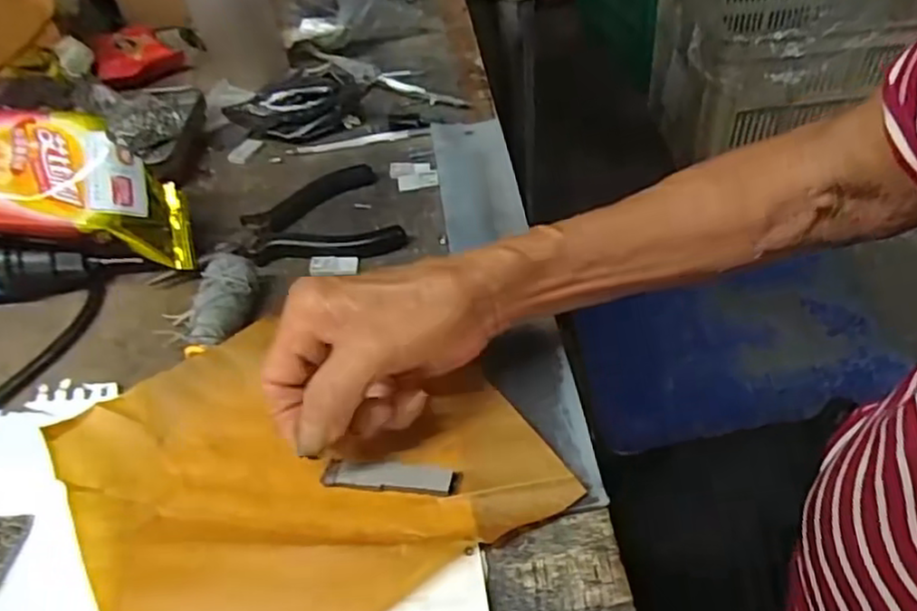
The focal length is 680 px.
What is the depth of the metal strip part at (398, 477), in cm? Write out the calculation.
Edge pixels: (324, 472), (459, 482)
Real size ≈ 6.4 cm
Size in pixels = √((459 - 324)² + (482 - 472)²) = 135 px
Depth = focal length × real size / size in pixels = 680 × 6.4 / 135 = 32.2 cm
